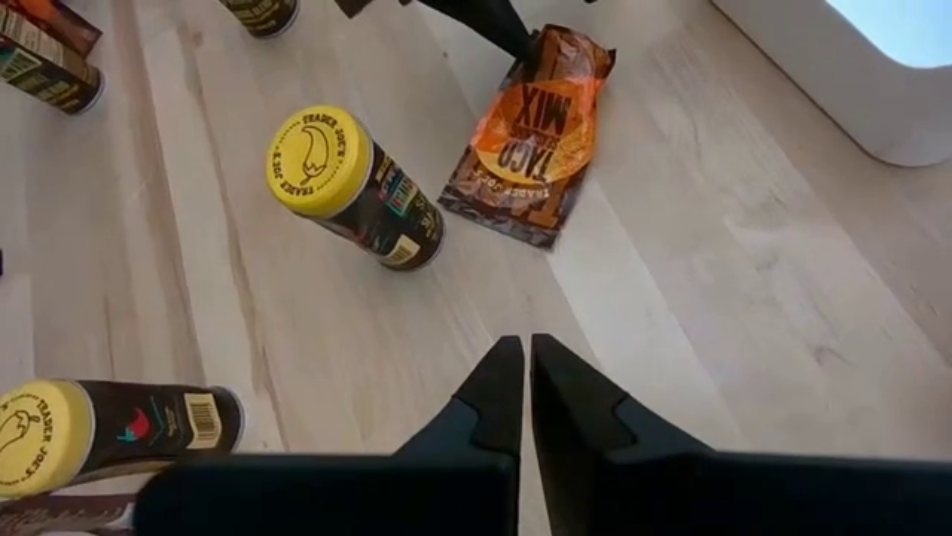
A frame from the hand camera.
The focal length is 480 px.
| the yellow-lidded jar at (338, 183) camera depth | 7.7 inches |
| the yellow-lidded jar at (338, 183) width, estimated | 1.7 inches |
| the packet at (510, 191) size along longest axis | 4.8 inches |
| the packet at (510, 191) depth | 11.5 inches |
